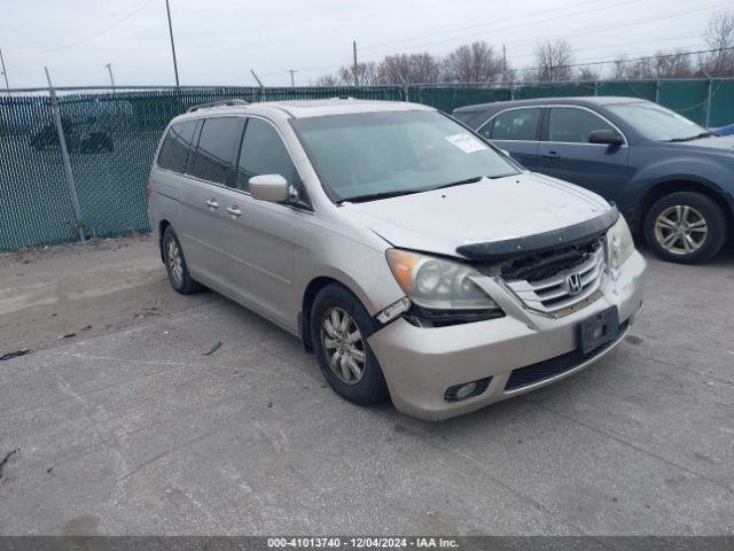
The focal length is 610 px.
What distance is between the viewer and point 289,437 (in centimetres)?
336

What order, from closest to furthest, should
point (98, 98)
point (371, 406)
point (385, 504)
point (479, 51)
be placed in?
1. point (385, 504)
2. point (371, 406)
3. point (98, 98)
4. point (479, 51)

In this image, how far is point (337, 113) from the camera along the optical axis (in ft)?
14.5

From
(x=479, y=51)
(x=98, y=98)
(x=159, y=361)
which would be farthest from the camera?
(x=479, y=51)

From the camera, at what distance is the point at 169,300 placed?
604 centimetres

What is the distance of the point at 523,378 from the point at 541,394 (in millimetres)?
550

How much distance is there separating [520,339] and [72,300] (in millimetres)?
4977

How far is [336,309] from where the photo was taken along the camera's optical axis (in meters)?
3.54

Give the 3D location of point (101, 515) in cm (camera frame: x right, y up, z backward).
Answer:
(-122, -110, -280)

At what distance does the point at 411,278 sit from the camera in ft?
9.94

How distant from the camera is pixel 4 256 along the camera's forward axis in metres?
8.18

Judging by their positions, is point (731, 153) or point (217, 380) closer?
point (217, 380)

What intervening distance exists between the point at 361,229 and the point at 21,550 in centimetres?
217

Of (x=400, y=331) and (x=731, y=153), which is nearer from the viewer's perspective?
(x=400, y=331)

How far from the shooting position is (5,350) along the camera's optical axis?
195 inches

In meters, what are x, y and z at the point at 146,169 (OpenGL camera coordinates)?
(-3.28, 1.57, -9.05)

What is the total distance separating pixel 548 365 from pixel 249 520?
5.54 feet

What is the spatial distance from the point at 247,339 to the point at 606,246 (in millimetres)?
2771

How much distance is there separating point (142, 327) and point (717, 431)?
4.34 meters

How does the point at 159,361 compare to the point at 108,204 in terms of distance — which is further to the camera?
the point at 108,204

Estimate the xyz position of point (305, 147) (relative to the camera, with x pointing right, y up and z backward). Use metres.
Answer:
(-0.40, 0.84, -4.02)

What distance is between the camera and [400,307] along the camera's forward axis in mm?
3039

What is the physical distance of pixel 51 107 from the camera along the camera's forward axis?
8.16 metres
